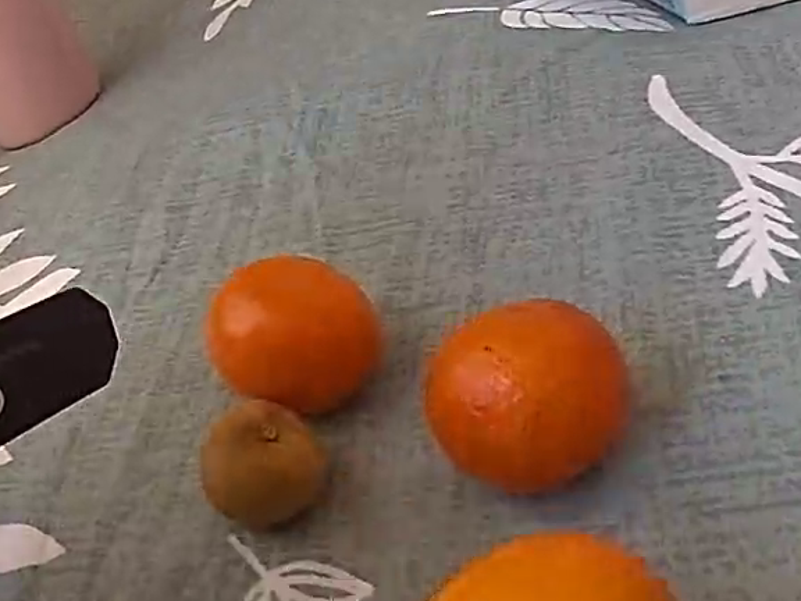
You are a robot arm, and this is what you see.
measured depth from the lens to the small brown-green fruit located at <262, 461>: 6 inches.
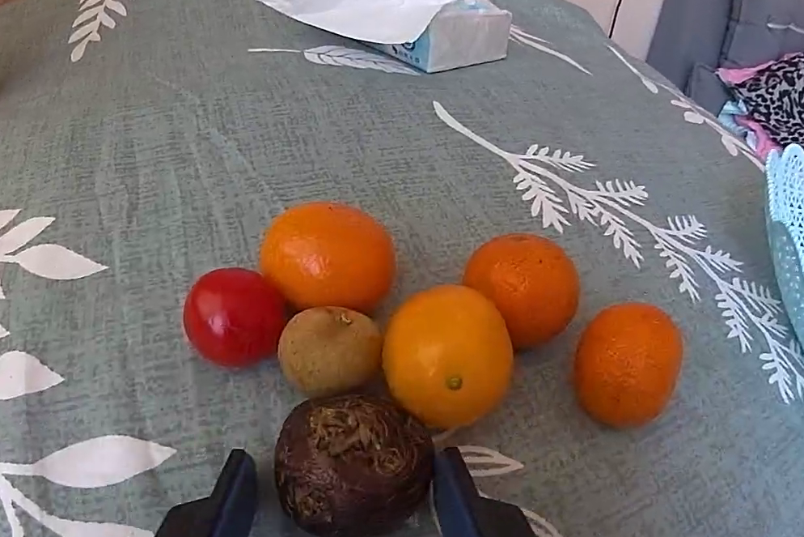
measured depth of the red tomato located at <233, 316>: 5 inches.
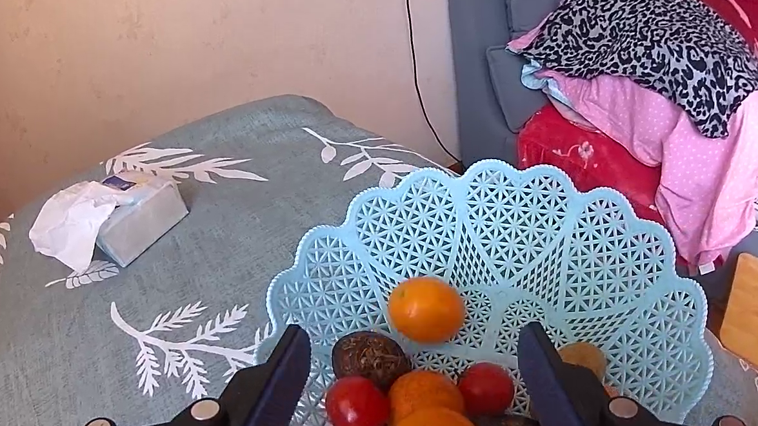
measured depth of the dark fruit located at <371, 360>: 7 inches.
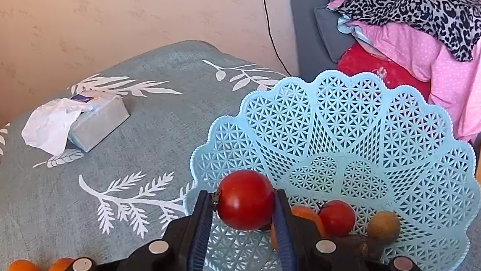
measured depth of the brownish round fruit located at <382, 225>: 6 inches.
